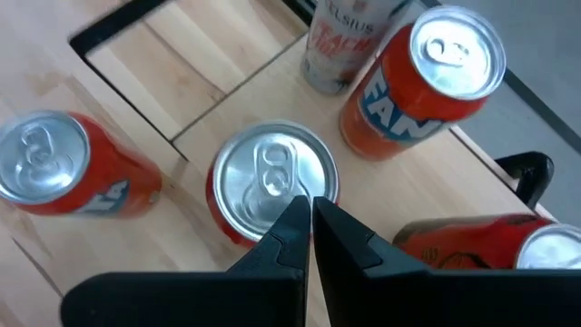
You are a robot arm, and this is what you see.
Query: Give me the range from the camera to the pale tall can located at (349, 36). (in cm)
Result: Close to 19.0 centimeters.
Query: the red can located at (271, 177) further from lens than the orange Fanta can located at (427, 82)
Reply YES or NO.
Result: NO
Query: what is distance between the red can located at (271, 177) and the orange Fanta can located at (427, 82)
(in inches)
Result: Estimated: 3.7 inches.
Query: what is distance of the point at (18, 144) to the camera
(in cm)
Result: I'd estimate 16.4 centimeters.
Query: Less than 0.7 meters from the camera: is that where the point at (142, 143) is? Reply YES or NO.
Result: YES
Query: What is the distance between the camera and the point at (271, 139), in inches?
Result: That's 5.1 inches.
